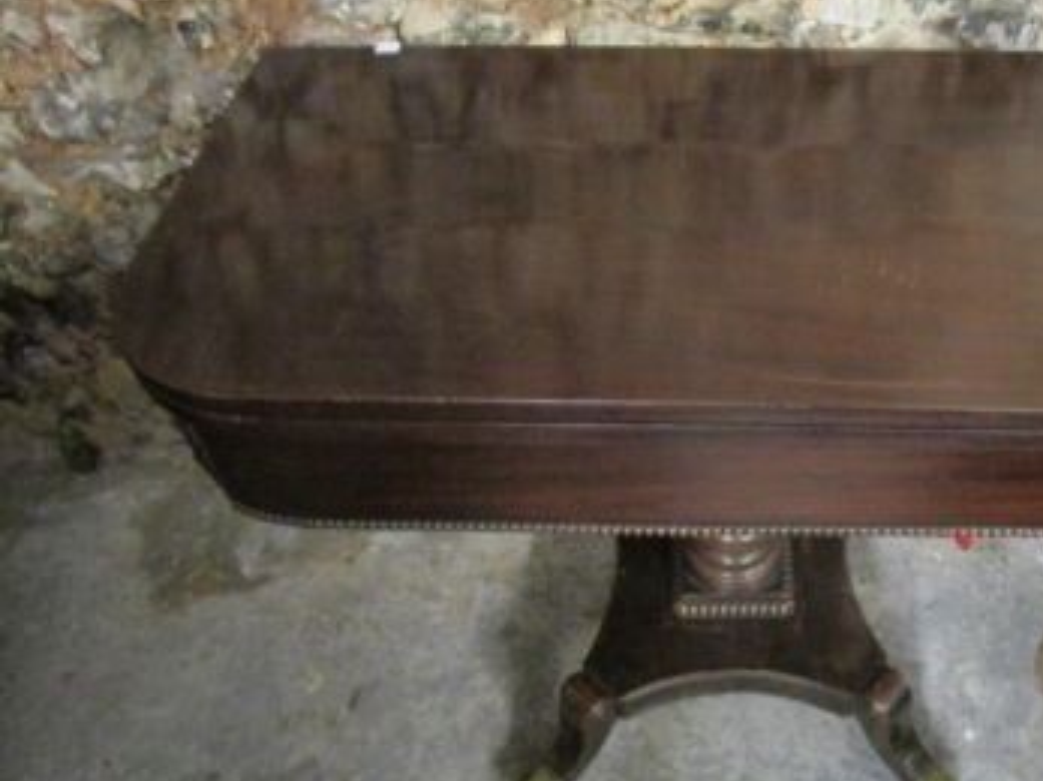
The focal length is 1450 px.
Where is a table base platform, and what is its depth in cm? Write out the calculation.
Position in the image: (734, 650)
Edge pixels: (593, 647), (888, 662)
Span in the image = √((888 - 593)² + (662 - 647)²) = 295 px
True span ≈ 31.5 cm
Distance from the camera = focal length × true span / span in the image = 1450 × 31.5 / 295 = 154.8 cm
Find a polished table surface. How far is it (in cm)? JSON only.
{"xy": [737, 328], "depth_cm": 110.7}
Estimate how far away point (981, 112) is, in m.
1.326
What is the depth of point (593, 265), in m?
1.160
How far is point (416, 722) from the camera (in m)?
1.619
